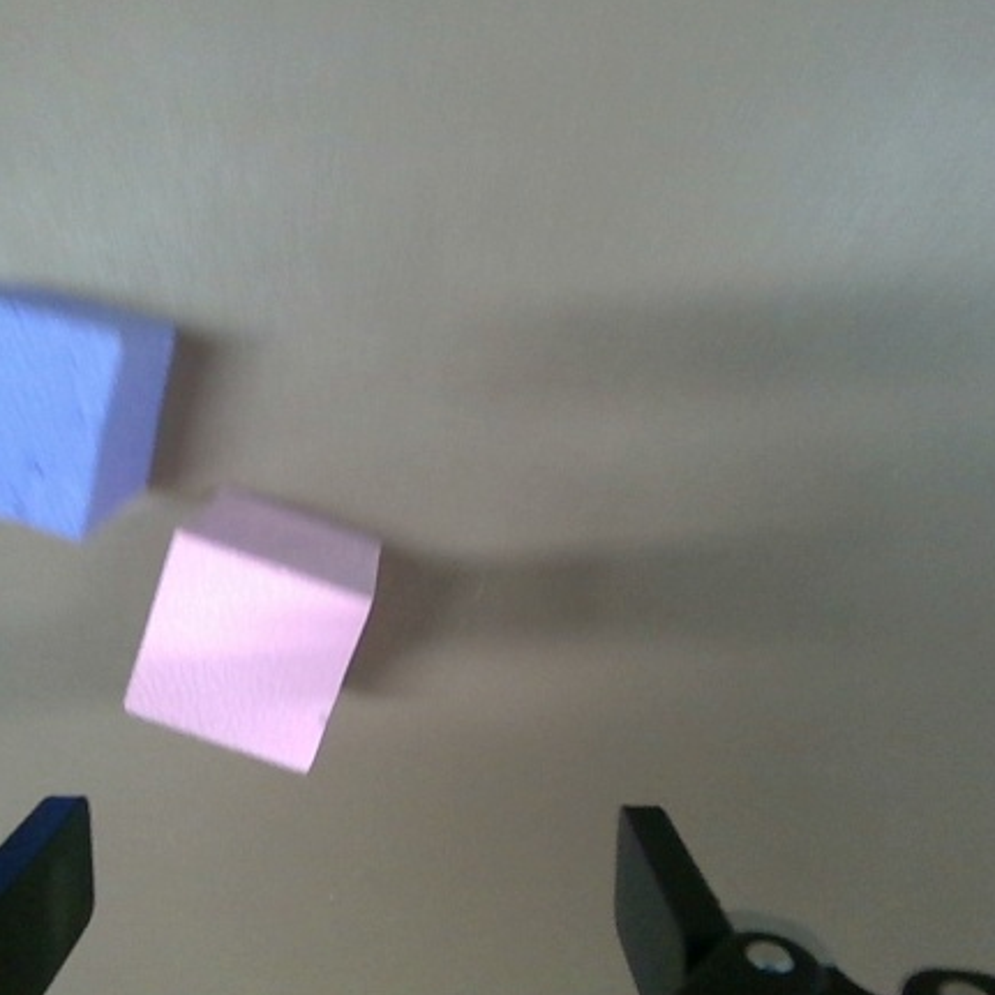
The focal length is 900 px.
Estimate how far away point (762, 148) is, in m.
0.28
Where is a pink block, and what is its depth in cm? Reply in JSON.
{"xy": [262, 601], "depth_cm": 24.9}
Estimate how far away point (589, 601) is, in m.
0.31
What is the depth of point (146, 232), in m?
0.28
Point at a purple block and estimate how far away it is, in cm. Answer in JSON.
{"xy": [26, 405], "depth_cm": 23.9}
